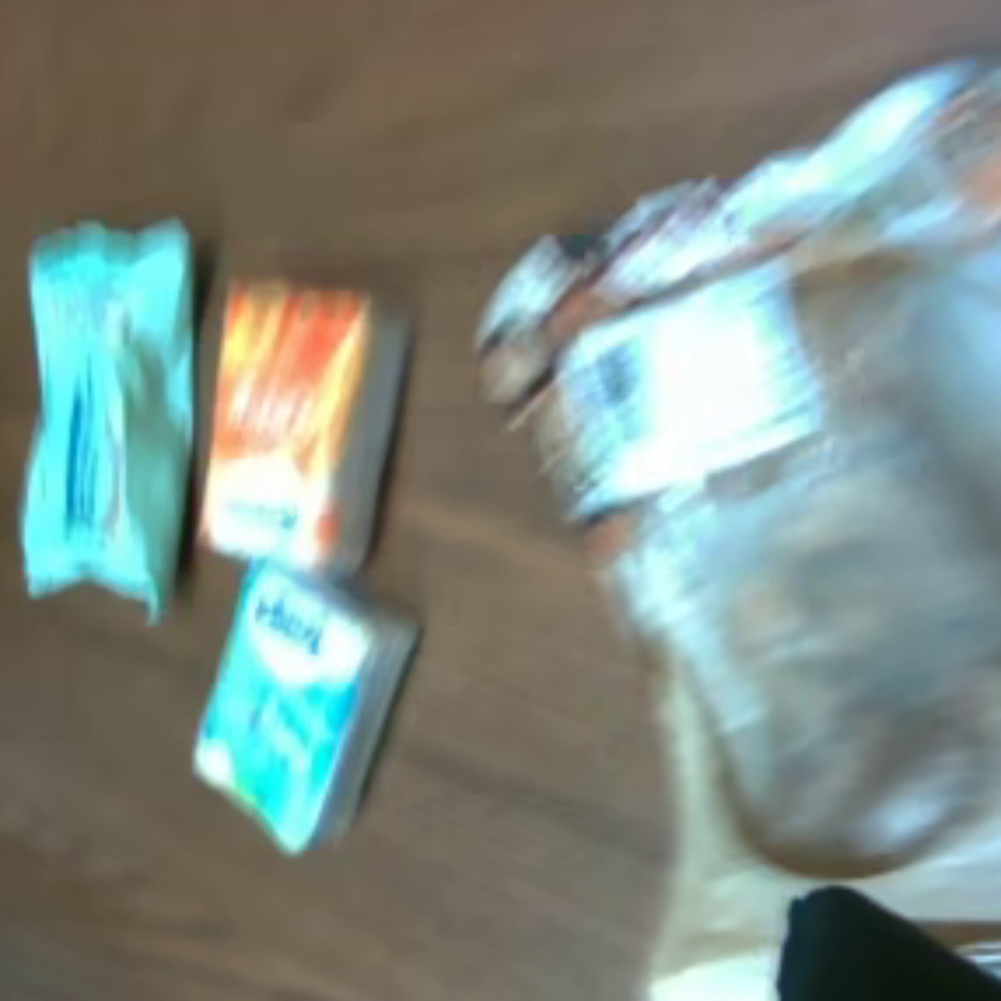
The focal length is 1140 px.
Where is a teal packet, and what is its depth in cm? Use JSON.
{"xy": [106, 470], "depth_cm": 37.9}
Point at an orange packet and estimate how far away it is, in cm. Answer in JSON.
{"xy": [309, 372], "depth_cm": 31.5}
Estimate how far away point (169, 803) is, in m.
0.415
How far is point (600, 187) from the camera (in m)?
0.289
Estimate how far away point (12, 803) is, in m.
0.479
